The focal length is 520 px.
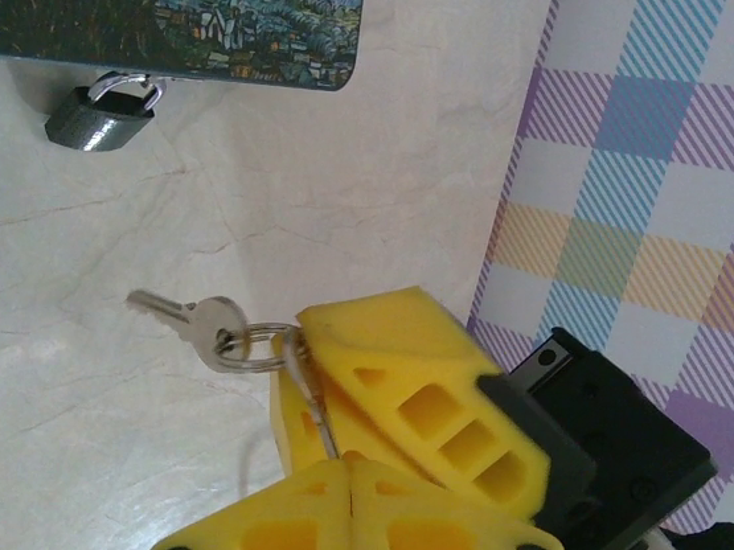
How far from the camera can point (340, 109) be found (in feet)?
1.17

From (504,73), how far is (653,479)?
51.9 centimetres

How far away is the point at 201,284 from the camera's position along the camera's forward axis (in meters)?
0.30

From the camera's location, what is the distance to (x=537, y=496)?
0.364 feet

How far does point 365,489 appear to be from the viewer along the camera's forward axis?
0.08 m

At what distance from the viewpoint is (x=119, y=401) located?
27.4 centimetres

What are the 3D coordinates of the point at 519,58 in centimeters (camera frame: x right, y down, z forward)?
(16.7, -23.7, 58.2)

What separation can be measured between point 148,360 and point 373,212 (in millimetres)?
218

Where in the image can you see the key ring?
(263, 344)

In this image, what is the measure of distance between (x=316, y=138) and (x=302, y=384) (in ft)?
0.88

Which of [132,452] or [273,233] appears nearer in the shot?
[132,452]

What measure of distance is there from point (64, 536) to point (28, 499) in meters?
0.04

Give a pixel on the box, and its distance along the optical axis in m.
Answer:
[156,20], 0.154 m

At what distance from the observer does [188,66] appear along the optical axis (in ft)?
0.55

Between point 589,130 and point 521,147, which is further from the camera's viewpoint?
point 521,147

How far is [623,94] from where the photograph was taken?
647 millimetres

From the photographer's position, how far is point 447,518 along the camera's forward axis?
0.07 m

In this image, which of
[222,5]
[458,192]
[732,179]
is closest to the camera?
[222,5]

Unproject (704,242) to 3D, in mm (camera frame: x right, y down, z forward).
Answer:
(395, -38, 619)
